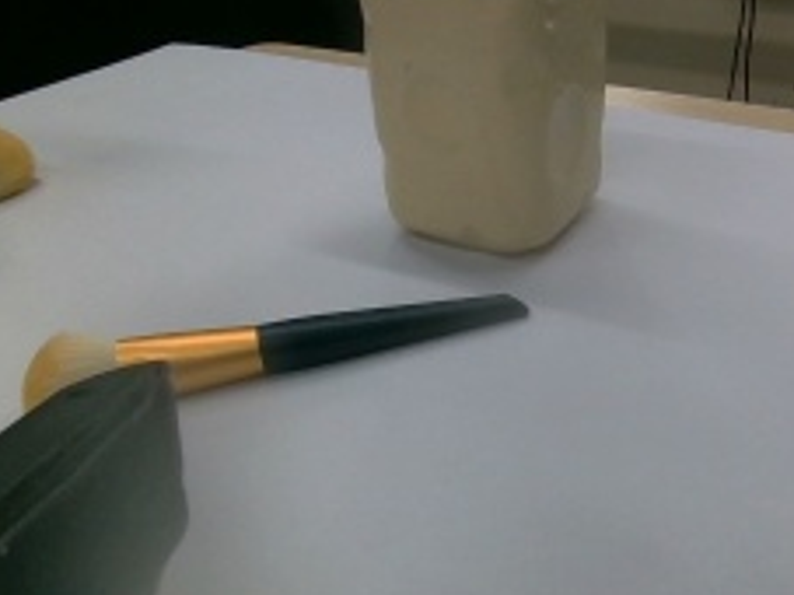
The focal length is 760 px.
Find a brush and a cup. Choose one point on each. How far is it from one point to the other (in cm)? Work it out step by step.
Brush: pixel (229, 355), depth ≈ 25.9 cm
Cup: pixel (484, 12), depth ≈ 26.4 cm
Difference across the image ≈ 14.7 cm
Depth difference = 26.4 - 25.9 = 0.5 cm
Straight-line distance = sqrt(difference across the image^2 + depth difference^2) = sqrt(14.7^2 + 0.5^2) = 14.7 cm
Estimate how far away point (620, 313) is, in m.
0.29
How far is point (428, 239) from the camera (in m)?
0.34
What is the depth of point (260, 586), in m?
0.20
